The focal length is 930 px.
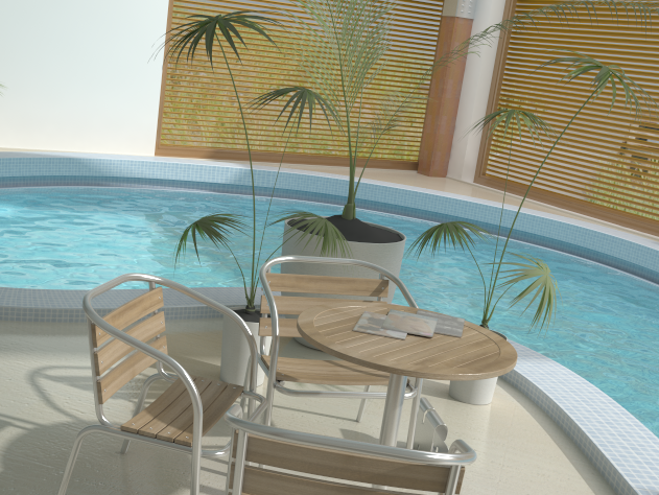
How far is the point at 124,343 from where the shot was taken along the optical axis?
2.73 m

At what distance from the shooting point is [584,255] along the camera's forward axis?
33.3 ft

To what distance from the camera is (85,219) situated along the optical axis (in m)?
8.60

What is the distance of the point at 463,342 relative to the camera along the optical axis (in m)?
3.00

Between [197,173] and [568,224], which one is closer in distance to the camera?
[568,224]

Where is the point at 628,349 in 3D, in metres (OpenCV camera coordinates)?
(2.14, 0.74, 6.86)

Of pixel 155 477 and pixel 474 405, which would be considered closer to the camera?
pixel 155 477

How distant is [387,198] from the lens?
11.2m

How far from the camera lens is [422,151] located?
13398mm

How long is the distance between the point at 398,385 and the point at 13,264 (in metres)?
4.55

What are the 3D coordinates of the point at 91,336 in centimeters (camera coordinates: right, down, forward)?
(-73, 28, 280)

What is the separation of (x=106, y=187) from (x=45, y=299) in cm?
568

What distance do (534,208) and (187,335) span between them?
7408 millimetres

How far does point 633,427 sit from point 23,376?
276 centimetres

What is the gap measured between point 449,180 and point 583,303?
5.32 meters

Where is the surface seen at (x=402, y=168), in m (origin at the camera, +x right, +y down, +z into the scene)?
(1.05, -1.14, 13.58)

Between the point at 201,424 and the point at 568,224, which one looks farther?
the point at 568,224

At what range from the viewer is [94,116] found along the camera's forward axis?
35.9 ft

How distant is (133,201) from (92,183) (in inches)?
33.1

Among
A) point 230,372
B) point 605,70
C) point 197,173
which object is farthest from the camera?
point 197,173

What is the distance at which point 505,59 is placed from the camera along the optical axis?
1283 cm

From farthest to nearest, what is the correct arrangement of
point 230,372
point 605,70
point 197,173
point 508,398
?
point 197,173, point 508,398, point 230,372, point 605,70

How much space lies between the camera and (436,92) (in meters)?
13.1
